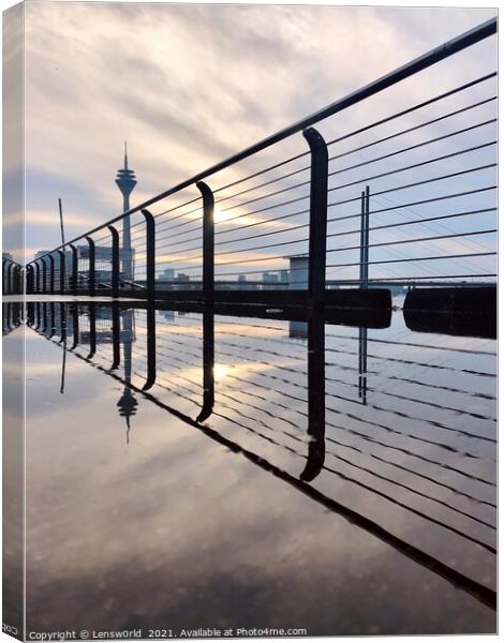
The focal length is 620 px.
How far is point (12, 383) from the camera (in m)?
1.50
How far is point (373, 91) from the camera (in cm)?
309.8
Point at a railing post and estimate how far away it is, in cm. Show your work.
Location: (317, 218)
Opposite edges: (315, 130), (317, 305)
Apparent span = √((317 − 315)² + (305 − 130)²) = 175 px
True span ≈ 100.0 cm
Depth = focal length × true span / apparent span = 620 × 100.0 / 175 = 354.3 cm
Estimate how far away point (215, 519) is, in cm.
115.3
